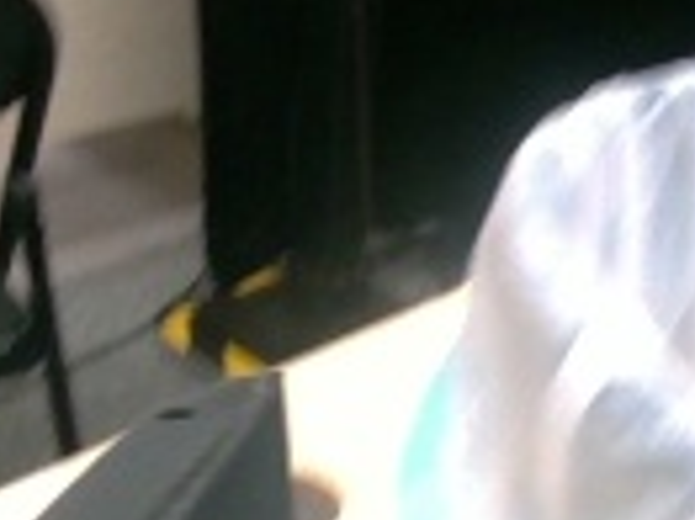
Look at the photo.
<question>Would you say the spot at pixel column 326, row 512 sits under 0.3 m away from the camera?
[A] Yes [B] No</question>
<answer>B</answer>
<question>Would you say the spot at pixel column 692, row 273 sits under 0.1 m away from the camera?
[A] No [B] Yes</question>
<answer>A</answer>
<question>Would you say the spot at pixel column 623, row 188 sits under 0.1 m away from the camera?
[A] No [B] Yes</question>
<answer>A</answer>
<question>Would you say the spot at pixel column 612, row 23 sits under 3 m away from the camera?
[A] No [B] Yes</question>
<answer>B</answer>
<question>Would you say the spot at pixel column 87, row 66 sits under 4 m away from the camera?
[A] Yes [B] No</question>
<answer>A</answer>
<question>Would you say the spot at pixel column 114, row 400 sits under 3 m away from the camera?
[A] No [B] Yes</question>
<answer>B</answer>
<question>Tell me how far into the scene the spot at pixel column 167, row 13 sits, measured from the camera.
[A] 2.0 m [B] 1.2 m</question>
<answer>A</answer>
